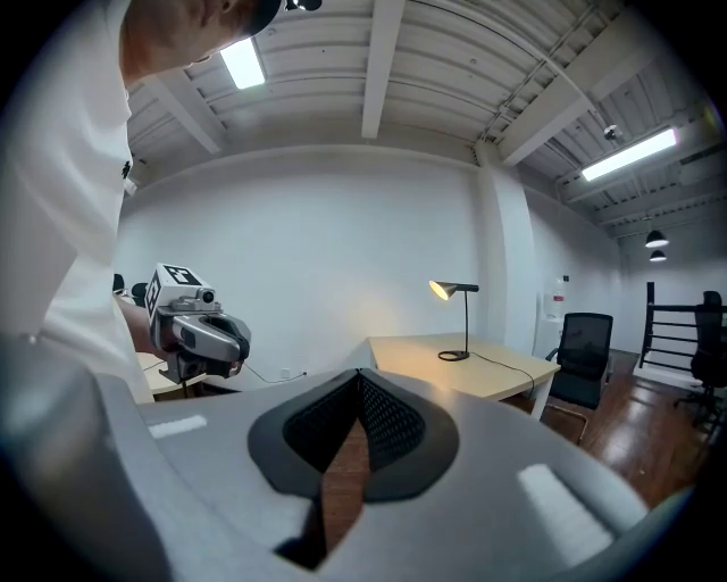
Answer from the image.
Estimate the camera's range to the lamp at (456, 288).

905 mm.

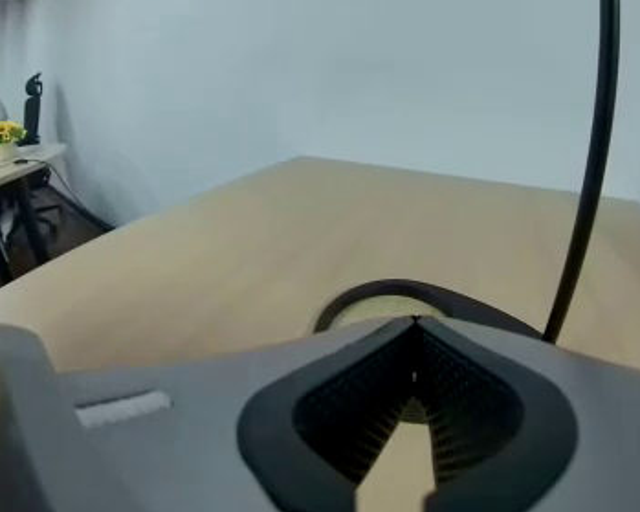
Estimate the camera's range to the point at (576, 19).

240 mm.

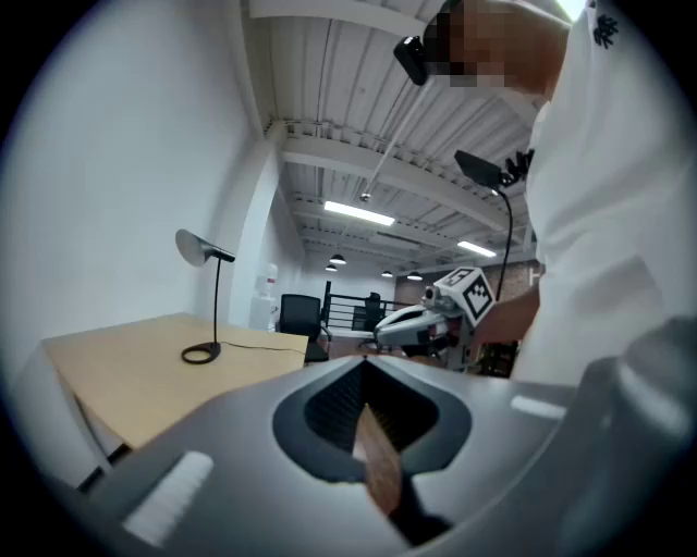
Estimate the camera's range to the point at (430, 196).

1973 mm.

